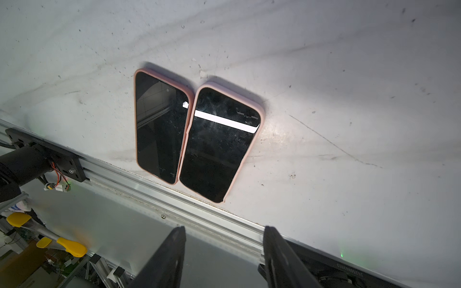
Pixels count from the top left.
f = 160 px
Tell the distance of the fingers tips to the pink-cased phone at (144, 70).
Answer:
about 173 mm
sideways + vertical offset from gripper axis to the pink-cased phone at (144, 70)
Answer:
left by 89 mm; up by 76 mm
